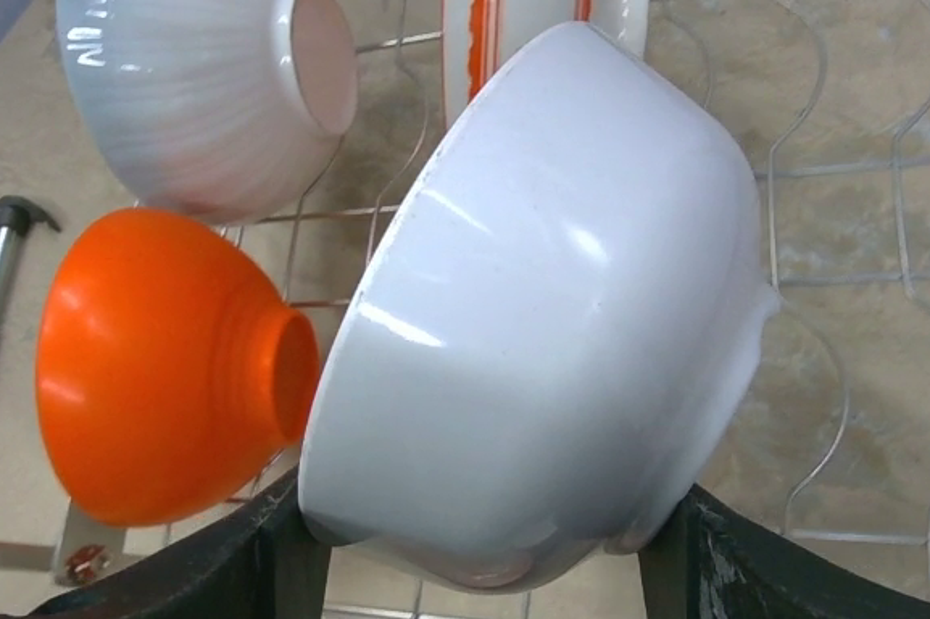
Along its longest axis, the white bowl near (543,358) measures 8.7cm.
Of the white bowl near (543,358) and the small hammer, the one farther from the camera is the small hammer.
